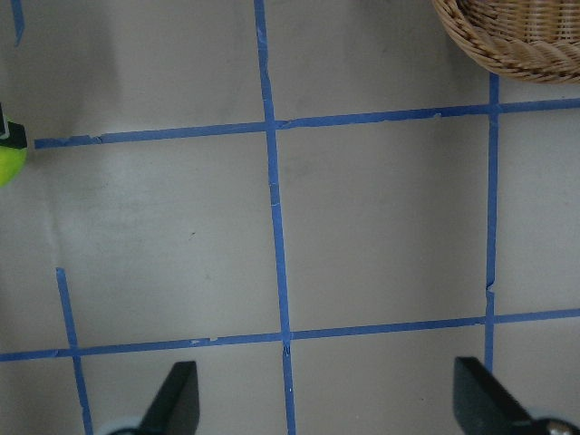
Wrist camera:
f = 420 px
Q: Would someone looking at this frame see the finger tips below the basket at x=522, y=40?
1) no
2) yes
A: 2
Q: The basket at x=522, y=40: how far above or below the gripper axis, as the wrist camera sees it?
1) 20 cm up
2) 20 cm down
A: 1
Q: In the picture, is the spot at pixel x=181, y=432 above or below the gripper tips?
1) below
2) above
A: 1
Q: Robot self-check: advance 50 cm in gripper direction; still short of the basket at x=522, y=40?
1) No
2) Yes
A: 1
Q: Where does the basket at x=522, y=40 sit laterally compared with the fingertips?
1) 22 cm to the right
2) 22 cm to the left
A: 1
